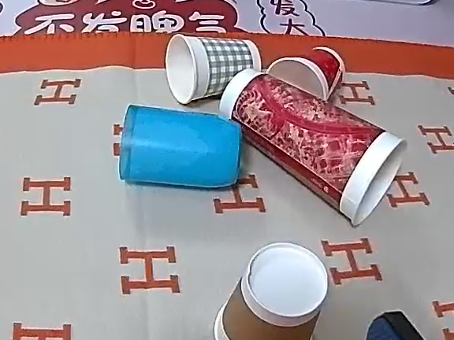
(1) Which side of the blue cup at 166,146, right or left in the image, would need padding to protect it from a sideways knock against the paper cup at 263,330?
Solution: Right.
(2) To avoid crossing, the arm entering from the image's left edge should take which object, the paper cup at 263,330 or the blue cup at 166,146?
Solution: The blue cup.
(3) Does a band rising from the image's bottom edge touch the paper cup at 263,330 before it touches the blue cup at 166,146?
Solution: Yes.
